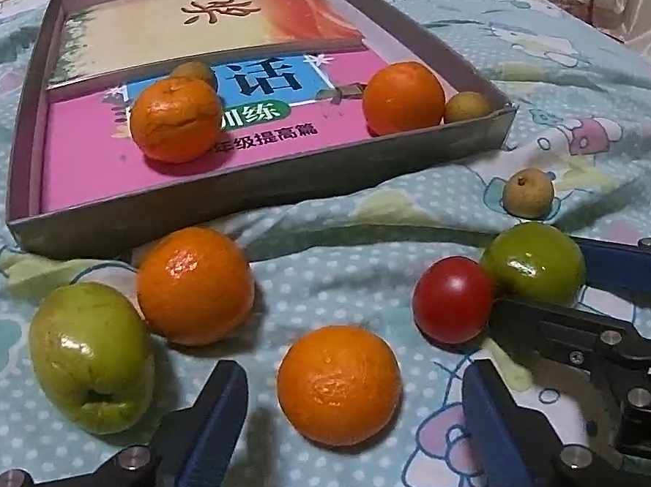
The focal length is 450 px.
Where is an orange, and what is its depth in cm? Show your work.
Location: (338, 384)
Edges: (278, 402), (400, 372)
Apparent size = sqrt((400 - 278)**2 + (402 - 372)**2) = 126 px
Real size ~ 3.7 cm
Distance = focal length * real size / apparent size = 450 * 3.7 / 126 = 13.2 cm
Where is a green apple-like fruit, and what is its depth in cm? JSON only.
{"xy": [91, 355], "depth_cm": 10.3}
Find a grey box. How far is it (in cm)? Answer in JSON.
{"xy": [253, 194], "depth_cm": 15.9}
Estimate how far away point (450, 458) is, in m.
0.132
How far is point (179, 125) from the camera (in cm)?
16.9
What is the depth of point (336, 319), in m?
0.156
